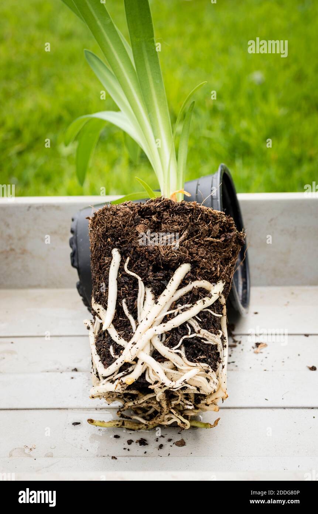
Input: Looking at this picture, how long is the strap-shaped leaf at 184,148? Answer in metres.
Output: ~0.069 metres
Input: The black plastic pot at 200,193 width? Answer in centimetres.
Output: ~13.3 centimetres
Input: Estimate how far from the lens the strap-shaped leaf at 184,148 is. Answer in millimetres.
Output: ~491 millimetres
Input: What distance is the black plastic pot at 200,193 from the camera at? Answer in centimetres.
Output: ~50.9 centimetres
